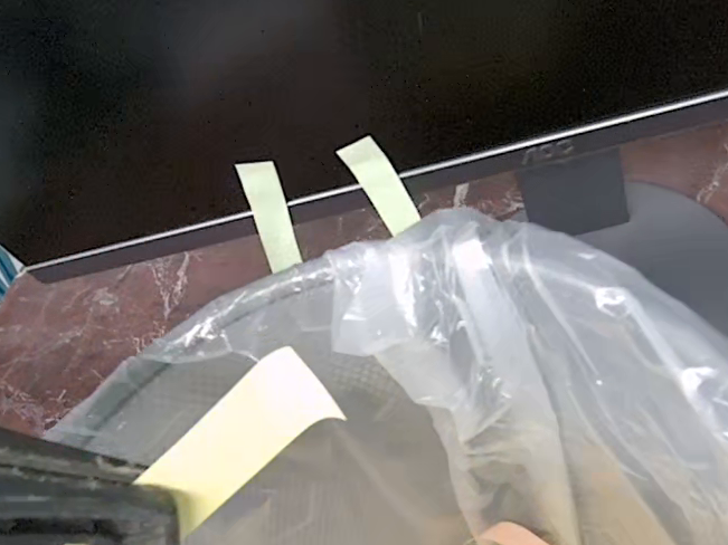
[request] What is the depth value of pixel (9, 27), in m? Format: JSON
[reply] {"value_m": 0.330}
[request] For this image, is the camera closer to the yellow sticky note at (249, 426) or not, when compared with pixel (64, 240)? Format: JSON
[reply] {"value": true}
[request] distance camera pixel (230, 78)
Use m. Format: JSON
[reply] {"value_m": 0.343}
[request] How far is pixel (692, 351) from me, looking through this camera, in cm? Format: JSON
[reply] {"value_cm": 16.4}
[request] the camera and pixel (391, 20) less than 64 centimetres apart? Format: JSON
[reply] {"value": true}
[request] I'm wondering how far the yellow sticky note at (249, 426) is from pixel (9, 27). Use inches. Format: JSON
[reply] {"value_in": 9.7}
